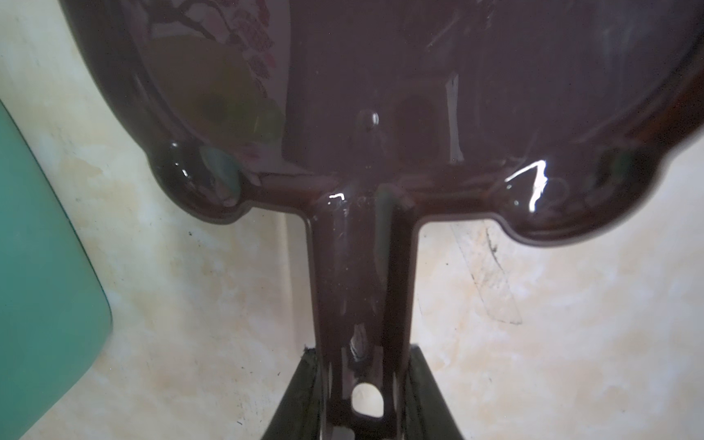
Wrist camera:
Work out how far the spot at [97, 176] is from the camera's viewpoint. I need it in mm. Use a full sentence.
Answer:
In camera coordinates, the spot at [97, 176] has a depth of 128 mm.
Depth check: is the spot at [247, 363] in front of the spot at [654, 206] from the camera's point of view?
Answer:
Nope.
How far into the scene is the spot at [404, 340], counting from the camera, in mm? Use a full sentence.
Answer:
Looking through the camera, the spot at [404, 340] is about 78 mm away.
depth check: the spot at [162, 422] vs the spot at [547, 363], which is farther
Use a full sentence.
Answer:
For the spot at [162, 422] versus the spot at [547, 363], the deeper object is the spot at [162, 422].
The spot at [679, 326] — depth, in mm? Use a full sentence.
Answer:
Relative to the camera, the spot at [679, 326] sits at a depth of 106 mm.
